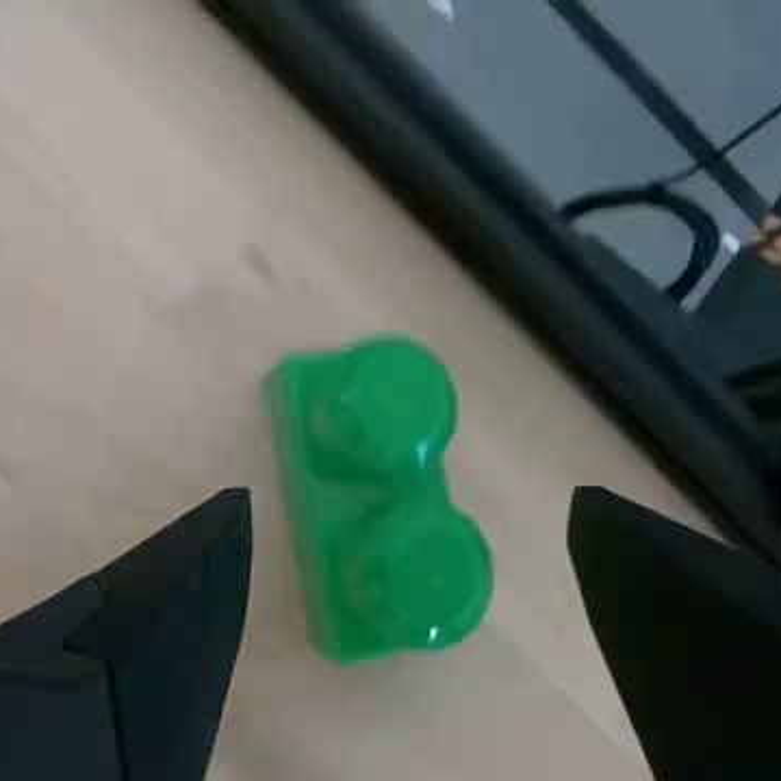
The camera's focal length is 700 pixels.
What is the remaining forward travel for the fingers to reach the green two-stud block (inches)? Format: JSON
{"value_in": 0.5}
